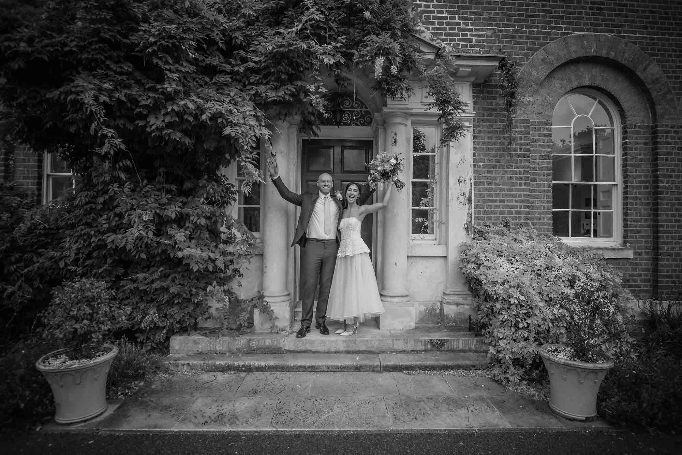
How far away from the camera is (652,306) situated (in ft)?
17.3

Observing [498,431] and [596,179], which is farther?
[596,179]

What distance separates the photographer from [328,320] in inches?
211

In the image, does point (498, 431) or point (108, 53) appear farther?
point (108, 53)

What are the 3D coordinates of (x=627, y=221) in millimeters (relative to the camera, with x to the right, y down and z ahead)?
(4648, -94, 5574)

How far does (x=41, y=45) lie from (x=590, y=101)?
304 inches

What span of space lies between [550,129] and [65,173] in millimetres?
7617

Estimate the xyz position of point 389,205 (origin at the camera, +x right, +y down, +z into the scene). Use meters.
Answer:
(0.69, -0.32, 4.91)

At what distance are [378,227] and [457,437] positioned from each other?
3.00 metres

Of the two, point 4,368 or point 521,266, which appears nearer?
point 4,368

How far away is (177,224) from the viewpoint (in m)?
4.50

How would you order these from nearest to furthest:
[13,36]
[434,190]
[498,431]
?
[498,431]
[13,36]
[434,190]

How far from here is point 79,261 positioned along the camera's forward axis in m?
4.33

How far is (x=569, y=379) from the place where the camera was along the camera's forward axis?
3.19 meters

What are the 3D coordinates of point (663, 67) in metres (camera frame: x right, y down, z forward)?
(5.25, -2.61, 5.61)

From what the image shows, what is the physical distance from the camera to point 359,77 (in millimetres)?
4949

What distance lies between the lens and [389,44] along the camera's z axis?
413 centimetres

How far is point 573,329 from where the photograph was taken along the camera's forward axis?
339 cm

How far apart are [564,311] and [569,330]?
9.3 inches

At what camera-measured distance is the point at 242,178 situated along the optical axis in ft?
16.8

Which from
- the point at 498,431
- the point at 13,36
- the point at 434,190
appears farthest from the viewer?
the point at 434,190

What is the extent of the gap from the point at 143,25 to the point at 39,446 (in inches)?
162

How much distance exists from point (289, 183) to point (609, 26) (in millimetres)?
5763
